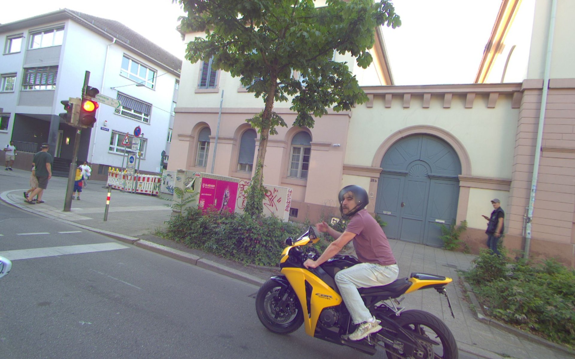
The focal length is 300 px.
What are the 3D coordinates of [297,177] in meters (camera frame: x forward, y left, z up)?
(12.79, -0.36, 0.43)

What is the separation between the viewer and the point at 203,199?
7.68 m

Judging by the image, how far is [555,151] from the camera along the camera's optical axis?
875cm

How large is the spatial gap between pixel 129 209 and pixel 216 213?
4511mm

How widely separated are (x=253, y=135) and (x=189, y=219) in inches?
309

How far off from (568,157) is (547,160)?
0.47 m

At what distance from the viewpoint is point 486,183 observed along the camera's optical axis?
32.1ft

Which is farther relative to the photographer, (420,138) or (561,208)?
(420,138)

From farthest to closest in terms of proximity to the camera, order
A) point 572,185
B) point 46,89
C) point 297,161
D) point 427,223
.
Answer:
point 46,89 > point 297,161 > point 427,223 > point 572,185

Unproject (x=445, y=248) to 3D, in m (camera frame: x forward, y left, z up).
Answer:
(10.09, -5.34, -2.01)

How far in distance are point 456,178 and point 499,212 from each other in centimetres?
224

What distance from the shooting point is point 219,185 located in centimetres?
817

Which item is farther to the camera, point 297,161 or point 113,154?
point 113,154

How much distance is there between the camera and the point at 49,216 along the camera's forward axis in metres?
7.61

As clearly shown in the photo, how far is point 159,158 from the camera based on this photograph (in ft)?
91.8

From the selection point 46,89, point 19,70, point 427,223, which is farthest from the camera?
point 19,70

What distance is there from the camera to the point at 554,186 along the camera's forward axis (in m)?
8.75

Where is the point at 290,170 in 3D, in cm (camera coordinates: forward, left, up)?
(1314, -9, 71)

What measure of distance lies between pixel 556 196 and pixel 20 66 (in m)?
33.0

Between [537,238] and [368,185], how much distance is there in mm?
5284

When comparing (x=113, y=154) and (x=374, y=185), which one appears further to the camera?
(x=113, y=154)

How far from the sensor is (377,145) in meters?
11.4

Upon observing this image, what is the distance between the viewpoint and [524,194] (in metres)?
9.03
